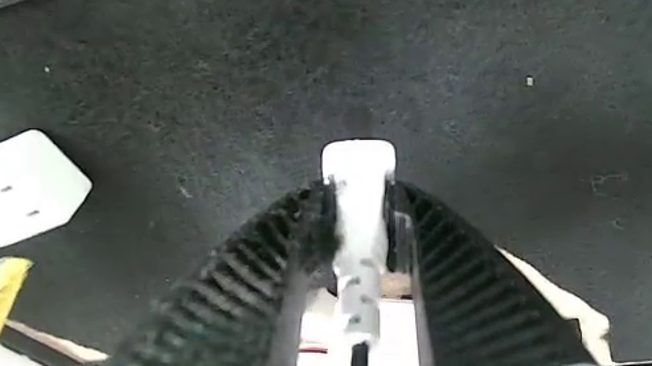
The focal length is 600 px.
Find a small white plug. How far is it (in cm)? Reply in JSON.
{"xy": [359, 168], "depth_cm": 13.3}
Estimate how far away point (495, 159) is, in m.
0.195
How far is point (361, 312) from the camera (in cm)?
11.6
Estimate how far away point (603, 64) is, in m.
0.172
